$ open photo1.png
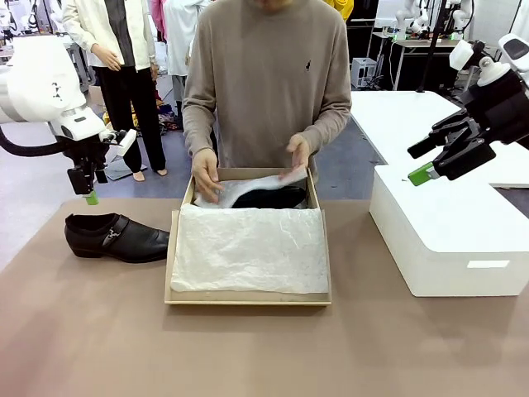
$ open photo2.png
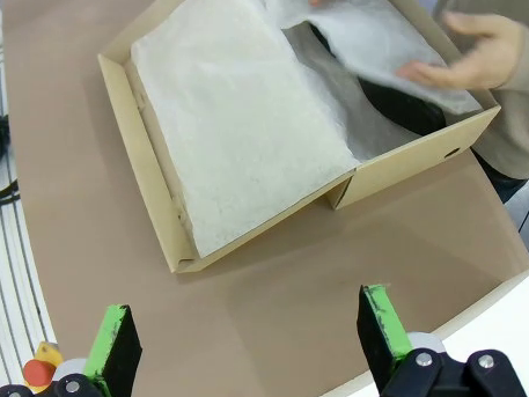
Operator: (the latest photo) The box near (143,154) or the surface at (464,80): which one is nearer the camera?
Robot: the surface at (464,80)
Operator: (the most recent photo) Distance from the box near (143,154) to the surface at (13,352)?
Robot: approx. 39 cm
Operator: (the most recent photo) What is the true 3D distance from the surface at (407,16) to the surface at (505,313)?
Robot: approx. 40 cm
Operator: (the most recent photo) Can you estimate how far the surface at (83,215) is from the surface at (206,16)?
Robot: approx. 30 cm
